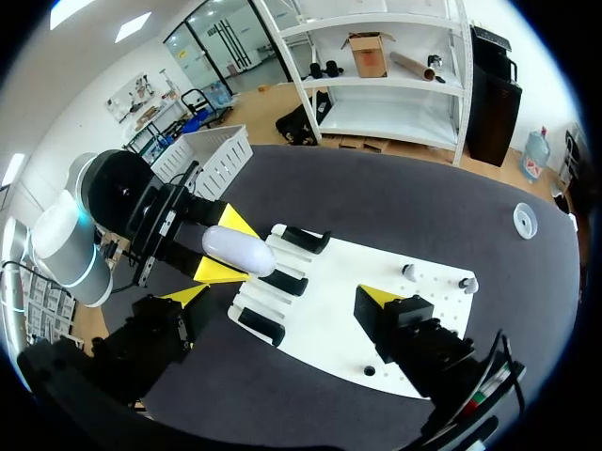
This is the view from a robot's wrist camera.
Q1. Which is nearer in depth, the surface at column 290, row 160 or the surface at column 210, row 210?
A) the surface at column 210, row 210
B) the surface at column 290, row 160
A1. A

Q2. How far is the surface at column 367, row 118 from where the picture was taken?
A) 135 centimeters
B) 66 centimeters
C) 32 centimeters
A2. A

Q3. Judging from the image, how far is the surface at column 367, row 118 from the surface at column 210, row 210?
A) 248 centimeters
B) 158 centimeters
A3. B

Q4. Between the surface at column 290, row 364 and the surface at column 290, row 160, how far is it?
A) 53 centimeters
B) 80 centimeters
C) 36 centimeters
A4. C

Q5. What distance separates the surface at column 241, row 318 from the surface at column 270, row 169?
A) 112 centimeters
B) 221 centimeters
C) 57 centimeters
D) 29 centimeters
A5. D

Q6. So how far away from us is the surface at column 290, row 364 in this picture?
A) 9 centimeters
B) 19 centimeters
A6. B

